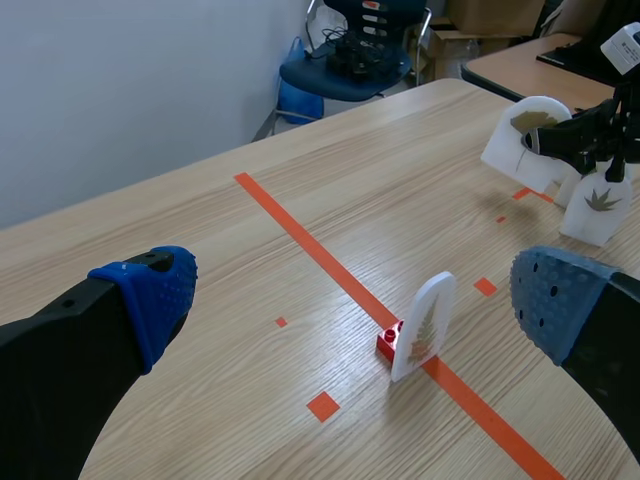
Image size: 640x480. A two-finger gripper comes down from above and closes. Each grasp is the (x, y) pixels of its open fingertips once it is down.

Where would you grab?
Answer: [[395, 322], [463, 298]]

